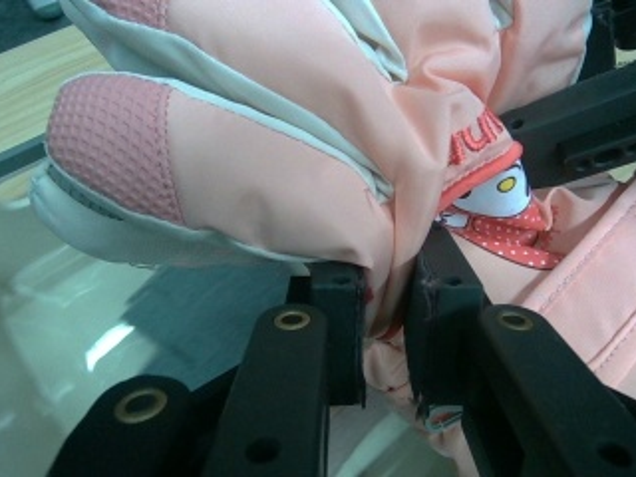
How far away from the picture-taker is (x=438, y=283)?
71 mm

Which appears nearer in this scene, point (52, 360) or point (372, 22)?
point (372, 22)

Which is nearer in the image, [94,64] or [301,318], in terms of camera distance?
[301,318]

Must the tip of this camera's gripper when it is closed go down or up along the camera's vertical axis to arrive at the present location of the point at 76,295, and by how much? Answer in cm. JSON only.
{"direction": "down", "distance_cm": 2.8}

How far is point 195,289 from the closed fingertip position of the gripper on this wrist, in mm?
188

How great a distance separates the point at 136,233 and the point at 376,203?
0.045m

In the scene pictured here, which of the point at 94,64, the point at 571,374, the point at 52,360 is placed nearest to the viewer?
the point at 571,374

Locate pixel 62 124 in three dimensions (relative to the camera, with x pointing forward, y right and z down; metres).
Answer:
(0.072, -0.042, -0.019)

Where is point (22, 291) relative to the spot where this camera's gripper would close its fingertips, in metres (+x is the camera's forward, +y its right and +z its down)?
(0.159, -0.196, 0.025)

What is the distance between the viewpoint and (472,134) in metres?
0.082

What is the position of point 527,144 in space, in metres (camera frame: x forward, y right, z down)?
(0.089, 0.045, -0.020)

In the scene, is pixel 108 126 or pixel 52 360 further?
pixel 52 360

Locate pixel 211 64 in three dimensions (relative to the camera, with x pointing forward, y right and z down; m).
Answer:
(0.072, -0.018, -0.029)

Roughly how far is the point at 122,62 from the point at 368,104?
4.5cm

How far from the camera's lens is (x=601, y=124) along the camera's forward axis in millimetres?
93

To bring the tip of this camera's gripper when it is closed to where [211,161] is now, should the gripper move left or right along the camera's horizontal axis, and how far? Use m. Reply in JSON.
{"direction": "left", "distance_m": 0.033}

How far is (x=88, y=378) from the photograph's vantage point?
0.838 ft

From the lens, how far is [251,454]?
0.047m

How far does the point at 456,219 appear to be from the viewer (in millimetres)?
91

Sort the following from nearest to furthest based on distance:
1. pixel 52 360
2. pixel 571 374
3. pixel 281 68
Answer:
pixel 571 374
pixel 281 68
pixel 52 360

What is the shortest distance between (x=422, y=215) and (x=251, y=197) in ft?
0.106

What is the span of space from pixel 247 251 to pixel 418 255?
3.3cm

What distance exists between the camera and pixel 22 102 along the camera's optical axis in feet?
1.079

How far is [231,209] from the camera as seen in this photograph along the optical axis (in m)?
0.076

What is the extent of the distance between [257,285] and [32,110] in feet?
0.714

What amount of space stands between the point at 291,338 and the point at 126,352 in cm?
23.2

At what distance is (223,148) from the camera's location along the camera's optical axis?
73 millimetres
